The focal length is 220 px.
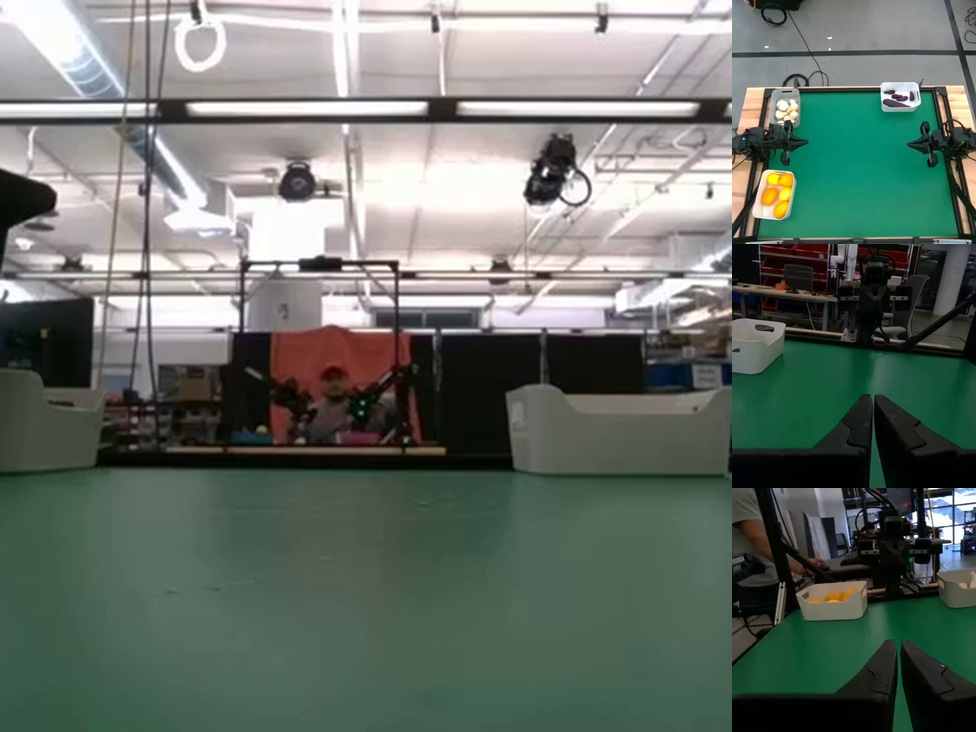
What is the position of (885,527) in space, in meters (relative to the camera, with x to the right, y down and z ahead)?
(0.083, -0.214, 0.566)

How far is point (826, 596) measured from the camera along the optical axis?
2.397ft

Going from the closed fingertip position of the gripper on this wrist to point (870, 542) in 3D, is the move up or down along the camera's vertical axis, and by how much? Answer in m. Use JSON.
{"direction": "up", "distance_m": 0.194}

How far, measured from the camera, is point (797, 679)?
0.414 metres

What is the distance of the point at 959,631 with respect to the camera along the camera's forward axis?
474mm

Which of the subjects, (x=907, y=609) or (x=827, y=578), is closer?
(x=907, y=609)

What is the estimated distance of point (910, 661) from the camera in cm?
8.2

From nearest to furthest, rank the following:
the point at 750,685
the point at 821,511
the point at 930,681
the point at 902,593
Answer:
the point at 930,681, the point at 750,685, the point at 902,593, the point at 821,511

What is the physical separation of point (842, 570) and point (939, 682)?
1084 millimetres

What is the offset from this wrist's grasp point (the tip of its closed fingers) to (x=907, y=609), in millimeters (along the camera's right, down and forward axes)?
(140, -20, 543)

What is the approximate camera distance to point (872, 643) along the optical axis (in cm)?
49.3

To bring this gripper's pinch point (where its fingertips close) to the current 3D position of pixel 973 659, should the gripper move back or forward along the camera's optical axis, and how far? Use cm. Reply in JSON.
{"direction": "forward", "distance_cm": 26.6}

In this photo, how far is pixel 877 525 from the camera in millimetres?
745

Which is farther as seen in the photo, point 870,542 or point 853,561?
point 853,561

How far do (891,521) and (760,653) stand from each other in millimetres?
452

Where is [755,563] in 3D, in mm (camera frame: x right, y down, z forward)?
(-393, -187, 931)

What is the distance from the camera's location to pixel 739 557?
88.0 cm

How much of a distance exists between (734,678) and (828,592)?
0.375 m

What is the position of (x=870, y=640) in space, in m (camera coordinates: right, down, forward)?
(0.040, 0.070, 0.508)

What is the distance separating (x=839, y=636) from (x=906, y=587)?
354 mm

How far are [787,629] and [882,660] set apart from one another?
608mm

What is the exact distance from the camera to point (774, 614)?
2.647 feet

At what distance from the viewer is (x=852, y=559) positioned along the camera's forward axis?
3.966 ft

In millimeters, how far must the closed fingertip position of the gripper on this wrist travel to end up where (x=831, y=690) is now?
289

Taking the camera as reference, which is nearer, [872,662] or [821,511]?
[872,662]

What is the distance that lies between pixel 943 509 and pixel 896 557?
470.3cm

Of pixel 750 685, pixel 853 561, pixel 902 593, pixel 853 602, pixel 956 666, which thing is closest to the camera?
pixel 956 666
